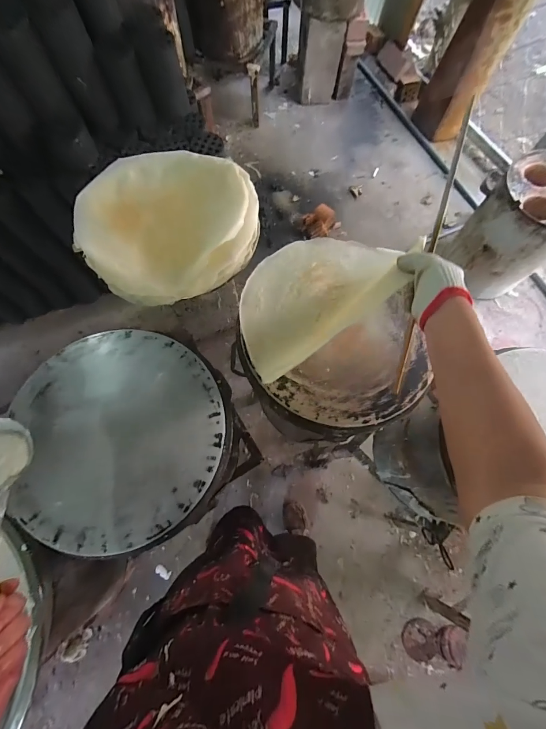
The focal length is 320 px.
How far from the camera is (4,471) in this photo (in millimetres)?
450

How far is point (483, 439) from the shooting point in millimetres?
302

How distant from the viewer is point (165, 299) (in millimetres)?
674

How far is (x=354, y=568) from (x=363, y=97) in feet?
8.623

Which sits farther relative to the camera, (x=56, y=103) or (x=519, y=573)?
(x=56, y=103)

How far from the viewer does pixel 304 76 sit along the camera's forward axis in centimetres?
192.8

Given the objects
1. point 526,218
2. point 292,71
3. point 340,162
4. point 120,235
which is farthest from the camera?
point 292,71

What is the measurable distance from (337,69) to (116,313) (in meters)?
1.891

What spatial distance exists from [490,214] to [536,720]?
155.3 centimetres

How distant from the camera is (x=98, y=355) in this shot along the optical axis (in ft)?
2.066

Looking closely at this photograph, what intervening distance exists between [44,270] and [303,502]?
134.5 cm

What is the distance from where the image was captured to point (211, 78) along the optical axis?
211.5cm

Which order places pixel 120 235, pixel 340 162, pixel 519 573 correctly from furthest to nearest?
pixel 340 162 → pixel 120 235 → pixel 519 573

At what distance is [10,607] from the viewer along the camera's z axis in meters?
0.296

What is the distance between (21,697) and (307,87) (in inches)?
107.64

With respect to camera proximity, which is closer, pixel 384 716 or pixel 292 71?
pixel 384 716

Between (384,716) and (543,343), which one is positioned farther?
(543,343)

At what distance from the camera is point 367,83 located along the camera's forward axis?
2.120m

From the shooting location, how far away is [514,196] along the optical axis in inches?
46.62

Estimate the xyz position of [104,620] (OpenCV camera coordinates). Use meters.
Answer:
(-0.619, 0.938, 1.180)

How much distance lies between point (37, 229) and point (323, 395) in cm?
112.8

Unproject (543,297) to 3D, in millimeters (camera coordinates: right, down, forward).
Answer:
(1380, -343, 1642)

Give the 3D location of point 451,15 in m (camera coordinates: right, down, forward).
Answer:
(1.043, -2.041, 1.886)
